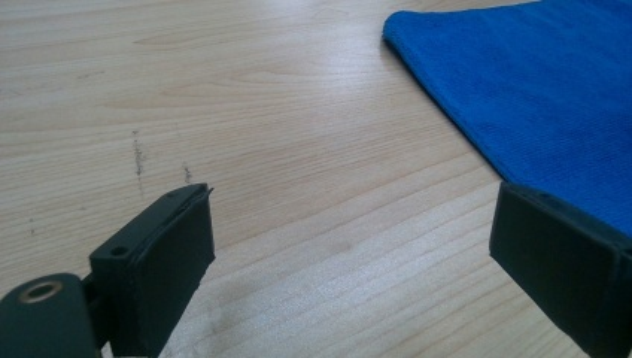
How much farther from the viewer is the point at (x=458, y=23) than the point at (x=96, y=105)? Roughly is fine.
3 inches.
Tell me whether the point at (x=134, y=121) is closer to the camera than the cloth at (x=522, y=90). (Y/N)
Y.
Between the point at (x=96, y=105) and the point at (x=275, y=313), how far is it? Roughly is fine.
6 inches.
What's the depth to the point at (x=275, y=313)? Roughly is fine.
5 inches.
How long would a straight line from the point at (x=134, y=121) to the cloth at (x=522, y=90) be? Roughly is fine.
9 inches.
